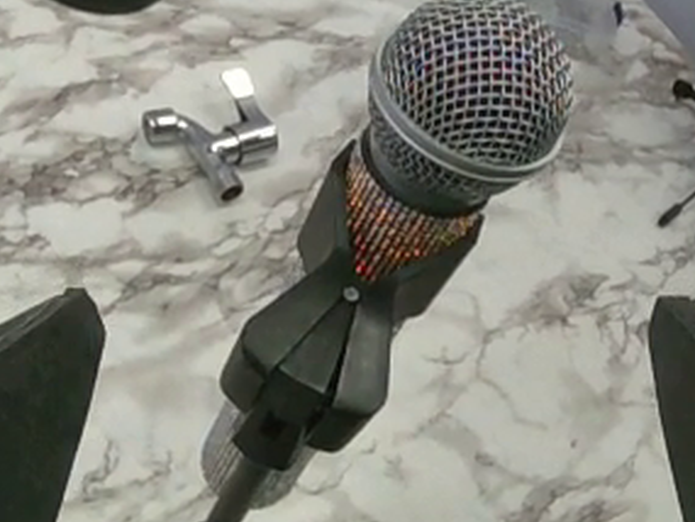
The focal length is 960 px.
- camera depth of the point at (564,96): 22.7 centimeters
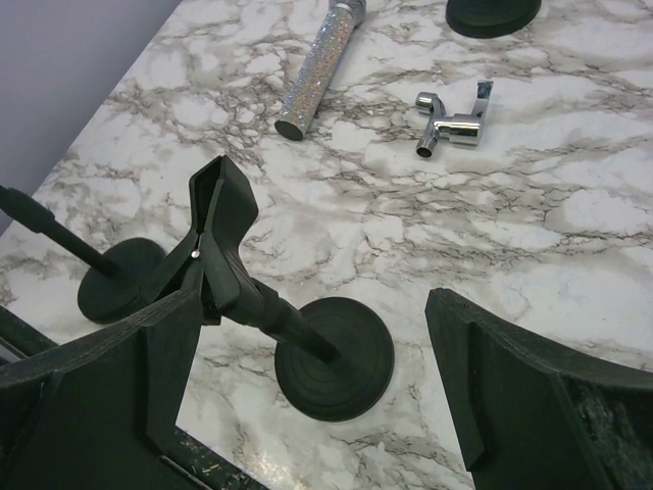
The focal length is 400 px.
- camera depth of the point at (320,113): 50.3 centimeters
